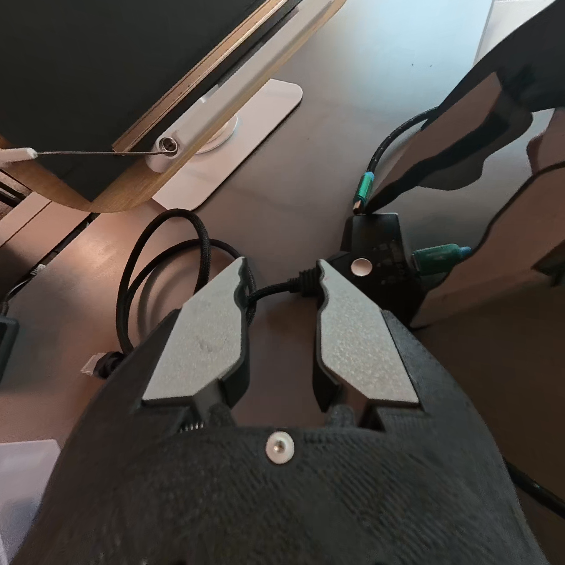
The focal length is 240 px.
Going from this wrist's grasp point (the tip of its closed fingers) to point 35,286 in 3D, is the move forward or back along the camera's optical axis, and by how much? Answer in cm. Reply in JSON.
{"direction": "forward", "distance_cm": 13.5}

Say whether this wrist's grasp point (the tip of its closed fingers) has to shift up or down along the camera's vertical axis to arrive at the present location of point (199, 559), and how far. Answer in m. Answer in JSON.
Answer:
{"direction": "down", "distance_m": 0.058}

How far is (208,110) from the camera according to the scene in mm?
166

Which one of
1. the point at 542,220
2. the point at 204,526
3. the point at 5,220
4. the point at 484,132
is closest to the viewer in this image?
the point at 204,526

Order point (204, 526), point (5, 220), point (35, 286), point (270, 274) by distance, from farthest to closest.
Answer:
point (5, 220)
point (35, 286)
point (270, 274)
point (204, 526)

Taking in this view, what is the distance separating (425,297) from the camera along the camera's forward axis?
0.436 ft

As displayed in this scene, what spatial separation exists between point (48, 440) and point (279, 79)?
0.468m

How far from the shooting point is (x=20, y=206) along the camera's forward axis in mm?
372

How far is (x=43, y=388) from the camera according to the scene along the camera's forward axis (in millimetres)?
225

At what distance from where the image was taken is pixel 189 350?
7.6 cm

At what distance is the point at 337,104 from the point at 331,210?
0.150 m

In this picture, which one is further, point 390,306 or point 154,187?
point 154,187

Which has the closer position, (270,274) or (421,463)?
(421,463)

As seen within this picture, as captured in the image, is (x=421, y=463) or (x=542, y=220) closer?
(x=421, y=463)

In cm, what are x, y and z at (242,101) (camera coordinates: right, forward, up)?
(-3.2, 19.2, 14.6)

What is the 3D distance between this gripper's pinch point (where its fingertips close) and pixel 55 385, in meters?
0.251

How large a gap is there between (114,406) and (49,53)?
0.191m

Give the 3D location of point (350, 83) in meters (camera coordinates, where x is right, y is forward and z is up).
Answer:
(0.081, 0.282, 0.237)

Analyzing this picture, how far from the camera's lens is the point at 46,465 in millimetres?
179

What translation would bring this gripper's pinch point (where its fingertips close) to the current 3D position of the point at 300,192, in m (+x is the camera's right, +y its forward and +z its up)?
(0.018, 0.085, 0.075)

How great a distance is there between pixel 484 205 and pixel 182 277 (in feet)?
0.871

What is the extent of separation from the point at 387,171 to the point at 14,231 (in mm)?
507

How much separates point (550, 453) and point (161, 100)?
1.007 ft

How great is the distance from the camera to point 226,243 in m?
0.227

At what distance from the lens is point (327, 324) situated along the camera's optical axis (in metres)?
0.087

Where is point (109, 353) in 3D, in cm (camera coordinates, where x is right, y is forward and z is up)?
(-14.1, 19.3, -5.8)

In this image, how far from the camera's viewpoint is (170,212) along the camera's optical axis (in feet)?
0.660
